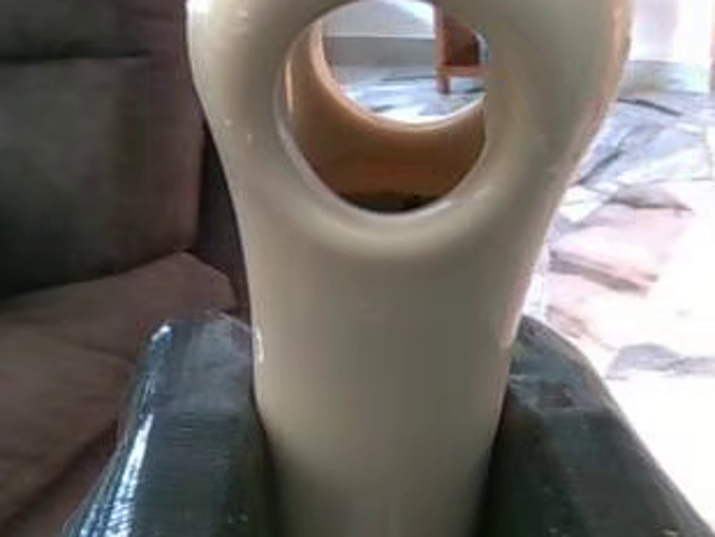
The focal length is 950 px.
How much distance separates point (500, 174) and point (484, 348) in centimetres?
1.4

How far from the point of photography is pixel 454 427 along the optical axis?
0.072m

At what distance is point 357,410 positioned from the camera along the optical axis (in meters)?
0.069

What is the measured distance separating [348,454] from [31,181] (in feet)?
2.456

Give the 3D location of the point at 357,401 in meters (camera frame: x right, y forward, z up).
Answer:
(0.000, 0.068, -0.010)

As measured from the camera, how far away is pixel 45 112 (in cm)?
77.1

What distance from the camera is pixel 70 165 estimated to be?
2.524ft

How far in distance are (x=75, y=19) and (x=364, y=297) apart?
0.772 meters

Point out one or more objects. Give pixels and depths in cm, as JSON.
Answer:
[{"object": "broom handle", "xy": [392, 297], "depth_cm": 6.4}]

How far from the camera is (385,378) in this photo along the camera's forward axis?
0.067 metres

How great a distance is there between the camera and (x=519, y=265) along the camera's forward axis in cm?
6.6

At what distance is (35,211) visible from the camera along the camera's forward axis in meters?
0.768

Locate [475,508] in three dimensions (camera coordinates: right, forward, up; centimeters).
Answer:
(1.0, 8.0, -2.0)

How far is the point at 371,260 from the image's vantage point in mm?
62
